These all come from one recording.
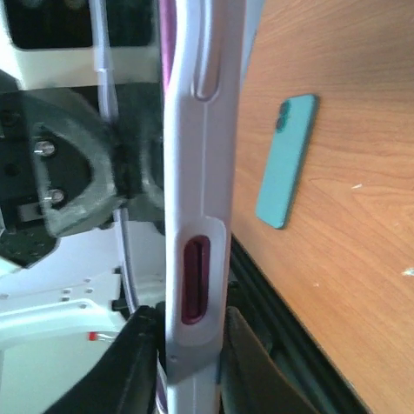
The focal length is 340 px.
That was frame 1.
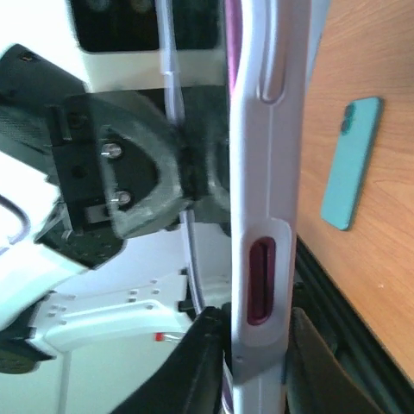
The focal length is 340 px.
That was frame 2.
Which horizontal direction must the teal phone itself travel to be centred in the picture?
Left

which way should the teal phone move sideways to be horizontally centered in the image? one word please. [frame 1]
Left

